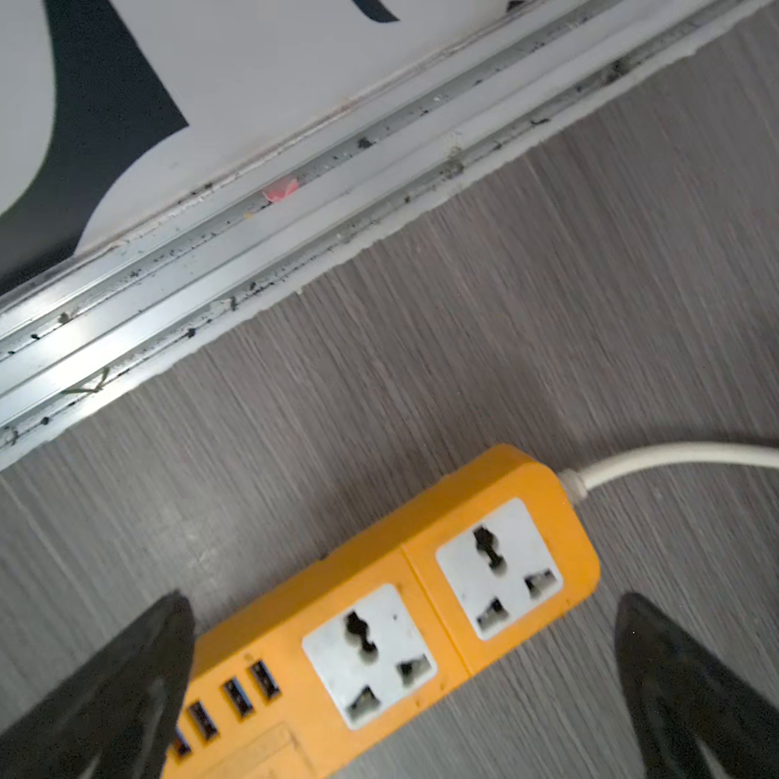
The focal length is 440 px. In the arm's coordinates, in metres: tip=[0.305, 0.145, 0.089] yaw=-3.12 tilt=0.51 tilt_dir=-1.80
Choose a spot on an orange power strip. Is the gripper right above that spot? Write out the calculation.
Orange power strip: at (366, 559)
Spot straight below the gripper: (376, 557)
Gap right in the image ≈ -0.003 m
Gap up in the image ≈ -0.001 m
Image right, in the arm's axes = (cos(yaw), sin(yaw)) = (cos(-3.12), sin(-3.12)) = (-1.000, -0.022)
Image up, in the arm's axes = (-sin(yaw), cos(yaw)) = (0.022, -1.000)
Move = gap right × image right + gap up × image up = -0.003 × (-1.000, -0.022) + (-0.001) × (0.022, -1.000) = (0.003, 0.001) m
Target = tip + move = (0.305, 0.145) + (0.003, 0.001) = (0.308, 0.146) m
Distance to move = √(0.003² + 0.001²) = 0.003 m
Lined up (within 0.02 m)? 0.003 < 0.02, so yes
